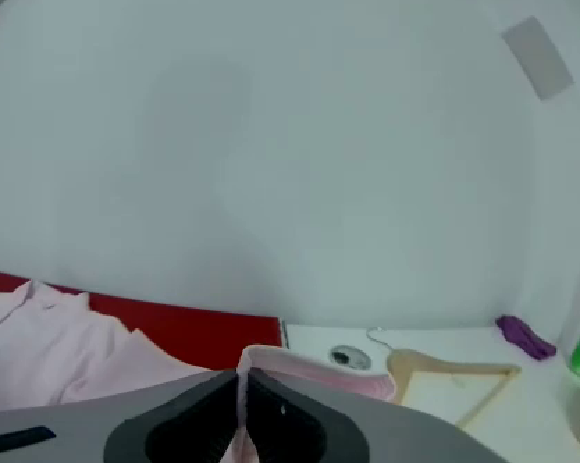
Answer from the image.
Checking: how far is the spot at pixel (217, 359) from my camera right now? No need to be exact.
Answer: Looks like 24 cm.
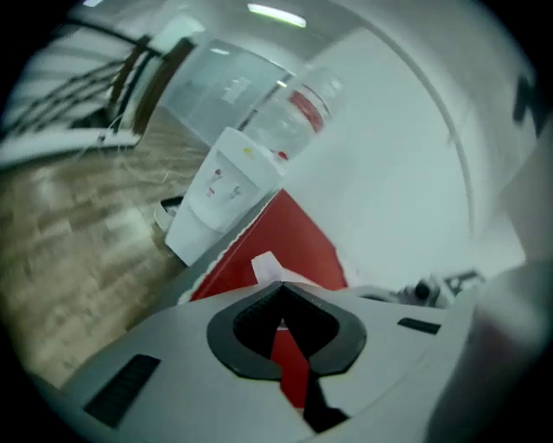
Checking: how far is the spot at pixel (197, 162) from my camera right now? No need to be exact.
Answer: Looks like 172 cm.
